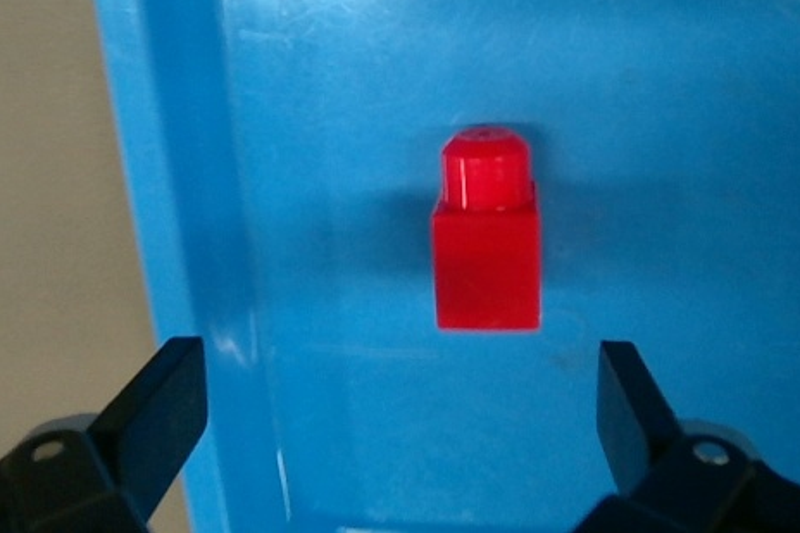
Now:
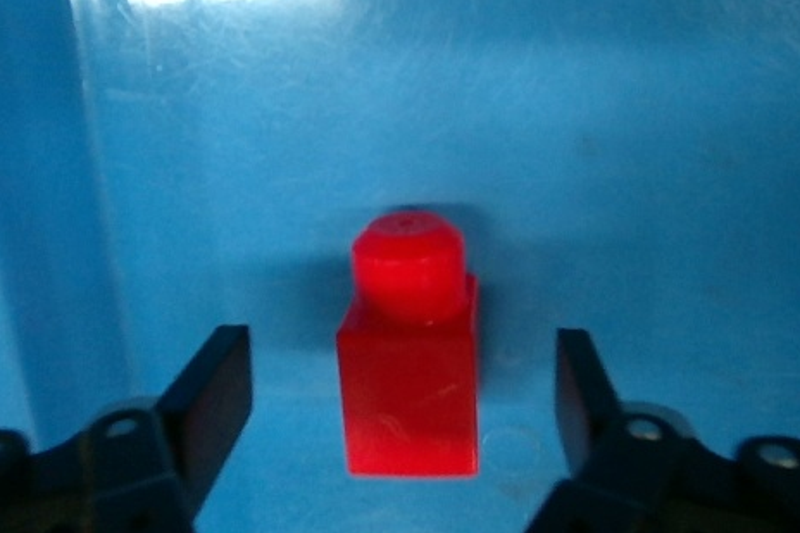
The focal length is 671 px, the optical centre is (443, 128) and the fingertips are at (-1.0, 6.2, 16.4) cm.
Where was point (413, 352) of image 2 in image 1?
[490, 231]
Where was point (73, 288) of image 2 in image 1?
[218, 206]
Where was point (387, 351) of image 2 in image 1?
[469, 229]
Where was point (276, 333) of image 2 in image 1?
[374, 231]
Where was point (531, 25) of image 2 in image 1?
out of view
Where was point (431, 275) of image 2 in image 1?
[504, 170]
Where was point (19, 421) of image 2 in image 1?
[183, 320]
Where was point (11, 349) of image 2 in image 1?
[178, 261]
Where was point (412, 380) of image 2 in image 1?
[490, 252]
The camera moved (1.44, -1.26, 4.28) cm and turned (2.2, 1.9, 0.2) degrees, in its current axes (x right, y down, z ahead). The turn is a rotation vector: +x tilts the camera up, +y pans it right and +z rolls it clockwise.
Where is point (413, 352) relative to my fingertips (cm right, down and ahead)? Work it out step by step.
Same point in image 1: (490, 231)
Lens distortion: small
Without the rotation = (490, 231) rotated by (-2.2, -1.9, -0.2) degrees = (468, 257)
Parallax in y = 257 − 352 = -95 px
Pixels from centre = 257 − 128 = 129 px
Depth = (focal length × move down − pixels from centre × move ahead) ÷ parallax = (671 × (-1.26) − 129 × 4.28) ÷ (-95) = (-845.46 − 552.12) ÷ (-95) = -1397.58 ÷ (-95) = 14.7 cm
Right of the camera = (x − centre x) × depth ÷ focal length = (413 − 443) × 14.7 ÷ 671 = -0.7 cm
Down from the camera = (y − centre y) × depth ÷ focal length = (352 − 128) × 14.7 ÷ 671 = 4.9 cm
From the fingertips = (right, down, depth) − fingertips = (-0.7, 4.9, 14.7) − (-1.0, 6.2, 16.4) = (0.3, -1.3, -1.7) cm
Between the fingers? maybe
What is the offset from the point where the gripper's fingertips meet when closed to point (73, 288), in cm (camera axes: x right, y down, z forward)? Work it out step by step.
Same point in image 1: (218, 206)
Lens distortion: small
Without the rotation = (218, 206) rotated by (-2.2, -1.9, -0.2) degrees = (192, 234)
Parallax in x = 192 − 73 = 119 px
Pixels from centre = 192 − 443 = -251 px
Depth = (focal length × move right − pixels from centre × move ahead) ÷ parallax = (671 × 1.44 − (-251) × 4.28) ÷ 119 = (966.24 − (-1074.28)) ÷ 119 = 2040.52 ÷ 119 = 17.1 cm
Right of the camera = (x − centre x) × depth ÷ focal length = (73 − 443) × 17.1 ÷ 671 = -9.4 cm
Down from the camera = (y − centre y) × depth ÷ focal length = (288 − 128) × 17.1 ÷ 671 = 4.1 cm
From the fingertips = (right, down, depth) − fingertips = (-9.4, 4.1, 17.1) − (-1.0, 6.2, 16.4) = (-8.4, -2.1, 0.7) cm
Between the fingers? no
